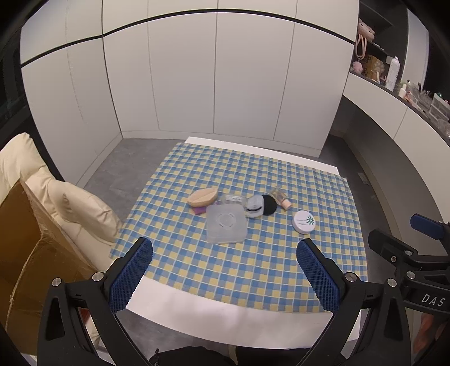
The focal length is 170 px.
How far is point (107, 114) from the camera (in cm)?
111.0
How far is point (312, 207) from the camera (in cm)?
40.2
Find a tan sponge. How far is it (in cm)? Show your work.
Pixel: (203, 196)
Edges: (186, 199), (217, 195)
Apparent size = sqrt((217 - 186)**2 + (199 - 195)**2) = 31 px
Real size ~ 6.8 cm
Distance from the camera = focal length * real size / apparent size = 170 * 6.8 / 31 = 37.3 cm
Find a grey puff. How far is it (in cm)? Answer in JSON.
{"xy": [255, 207], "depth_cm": 37.2}
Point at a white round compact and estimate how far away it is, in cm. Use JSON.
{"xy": [304, 221], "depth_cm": 35.4}
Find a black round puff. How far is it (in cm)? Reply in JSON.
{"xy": [269, 205], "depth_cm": 38.6}
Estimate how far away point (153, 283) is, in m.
0.268
